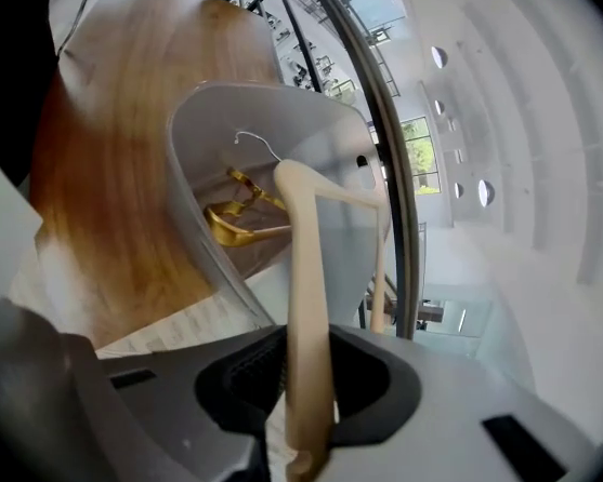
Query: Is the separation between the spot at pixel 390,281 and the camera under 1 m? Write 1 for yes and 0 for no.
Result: 0
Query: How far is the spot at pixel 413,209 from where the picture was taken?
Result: Roughly 0.45 m.
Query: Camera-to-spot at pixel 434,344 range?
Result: Roughly 2.52 m.
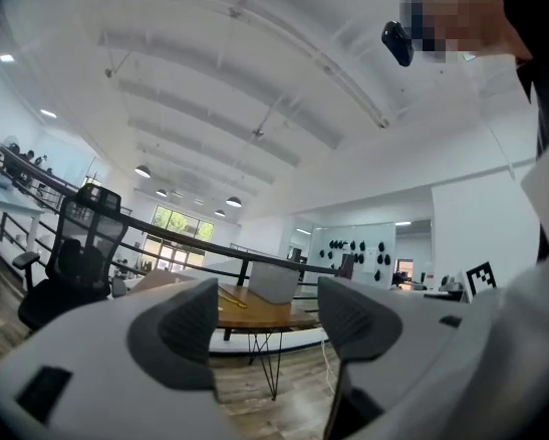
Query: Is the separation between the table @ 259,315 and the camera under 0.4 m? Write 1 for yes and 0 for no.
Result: 0
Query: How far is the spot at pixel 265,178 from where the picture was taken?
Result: Roughly 5.32 m.
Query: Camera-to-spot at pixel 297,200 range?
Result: Roughly 3.86 m.
